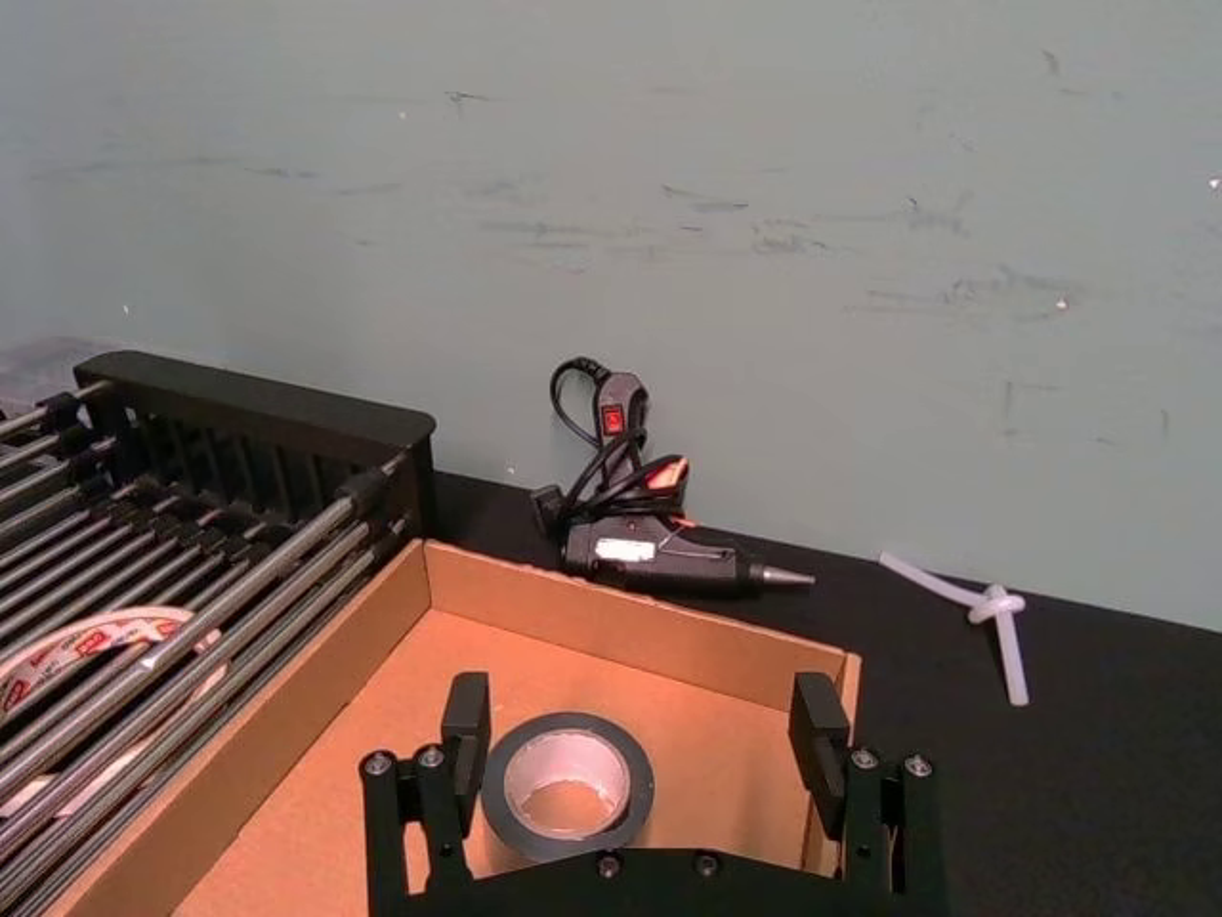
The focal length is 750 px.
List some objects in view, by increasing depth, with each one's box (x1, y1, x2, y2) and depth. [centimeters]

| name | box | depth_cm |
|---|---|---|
| cardboard box | [52, 543, 859, 917] | 26.9 |
| gray tape roll | [481, 713, 655, 862] | 27.5 |
| white red tape roll | [0, 606, 227, 818] | 30.9 |
| white plastic stick | [878, 552, 1029, 707] | 34.8 |
| black soldering iron | [533, 357, 813, 596] | 37.6 |
| metal rod rack | [0, 353, 433, 913] | 39.4 |

